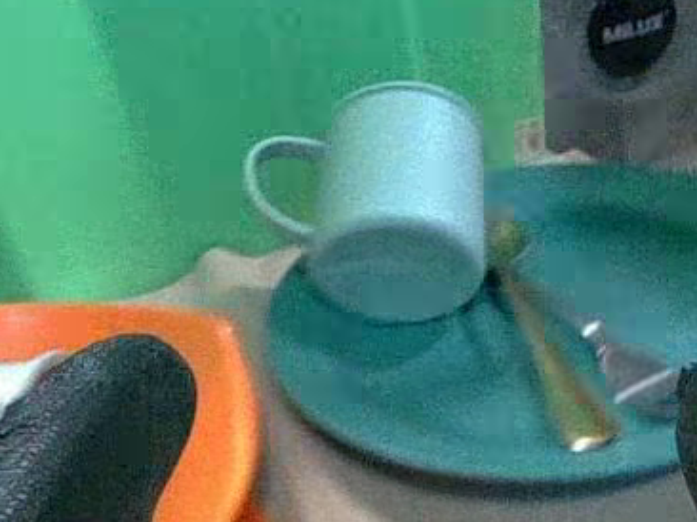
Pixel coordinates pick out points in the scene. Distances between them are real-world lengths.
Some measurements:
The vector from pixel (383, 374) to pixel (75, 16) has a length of 22.0 centimetres.
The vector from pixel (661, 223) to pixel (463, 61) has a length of 15.2 centimetres.
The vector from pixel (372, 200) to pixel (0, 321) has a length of 15.4 centimetres.
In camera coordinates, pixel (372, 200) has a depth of 30.4 centimetres.
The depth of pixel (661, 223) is 34.2 centimetres.
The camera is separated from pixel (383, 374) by 31.0 centimetres.
